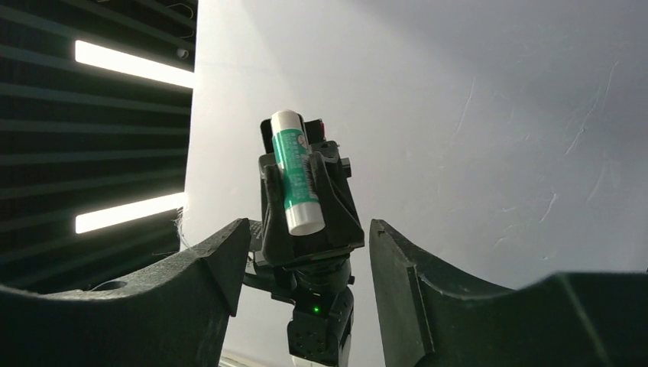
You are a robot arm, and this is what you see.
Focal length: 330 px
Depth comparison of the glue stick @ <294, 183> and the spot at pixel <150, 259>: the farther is the spot at pixel <150, 259>.
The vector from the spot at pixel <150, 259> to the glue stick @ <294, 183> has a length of 2.57 metres.
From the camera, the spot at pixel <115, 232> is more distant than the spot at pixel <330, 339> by 1.74 metres.
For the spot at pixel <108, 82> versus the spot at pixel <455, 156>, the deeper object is the spot at pixel <108, 82>.
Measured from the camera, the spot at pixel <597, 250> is 0.59 metres away.
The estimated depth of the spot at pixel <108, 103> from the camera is 1.90 metres.
